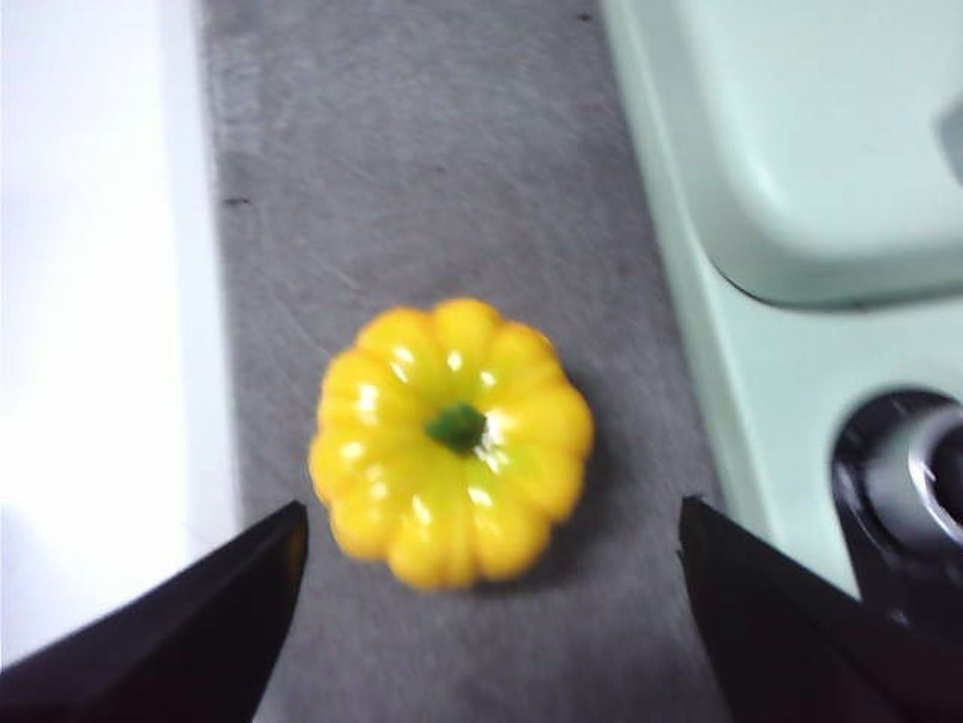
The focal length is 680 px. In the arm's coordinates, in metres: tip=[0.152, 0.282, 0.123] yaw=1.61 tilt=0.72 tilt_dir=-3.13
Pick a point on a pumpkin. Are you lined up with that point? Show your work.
Pumpkin: at (453, 437)
Where the gripper would land if it went straight down: (490, 543)
Gap right in the picture ≈ -0.009 m
Gap up in the picture ≈ 0.026 m
Picture right, in the arm's axes = (cos(yaw), sin(yaw)) = (cos(1.61), sin(1.61)) = (-0.039, 0.999)
Picture up, in the arm's axes = (-sin(yaw), cos(yaw)) = (-0.999, -0.039)
Move = gap right × picture right + gap up × picture up = -0.009 × (-0.039, 0.999) + 0.026 × (-0.999, -0.039) = (-0.026, -0.010) m
New position = tip + move = (0.152, 0.282) + (-0.026, -0.010) = (0.126, 0.272) m
Distance to move = √((-0.026)² + (-0.010)²) = 0.028 m
Lined up (within 0.02 m)? 0.028 ≥ 0.02, so no
